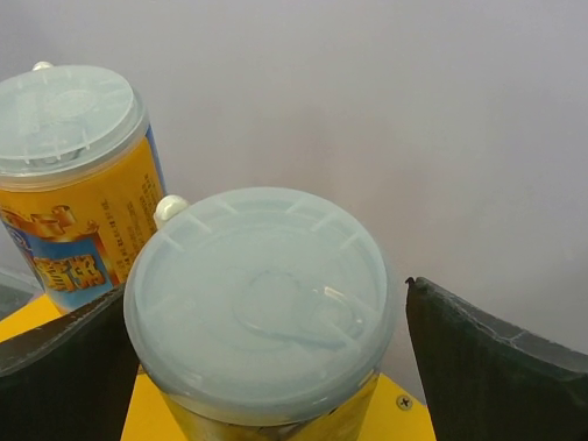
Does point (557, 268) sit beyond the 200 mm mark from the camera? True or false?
true
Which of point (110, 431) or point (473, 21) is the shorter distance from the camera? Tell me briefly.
Point (110, 431) is nearer the lens.
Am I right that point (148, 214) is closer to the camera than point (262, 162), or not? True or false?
true
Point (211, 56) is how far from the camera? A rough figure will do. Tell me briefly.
Roughly 335 mm.
